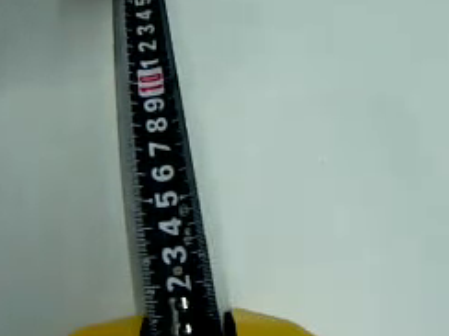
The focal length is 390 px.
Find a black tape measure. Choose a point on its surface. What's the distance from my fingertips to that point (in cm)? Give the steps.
Where the fingertips would meet: at (204, 308), depth ≈ 12.5 cm
Black tape measure: at (183, 318), depth ≈ 11.3 cm
Forward = object depth - fingertip depth = 11.3 - 12.5 = -1.2 cm
Right of the fingertips ≈ -0.7 cm
Down from the fingertips ≈ -0.2 cm
Total distance = √(forward² + right² + down²) = √((-1.2)² + (-0.7)² + (-0.2)²) = 1.4 cm
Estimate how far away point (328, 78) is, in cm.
17.6
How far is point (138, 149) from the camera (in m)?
0.143
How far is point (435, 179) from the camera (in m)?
0.152
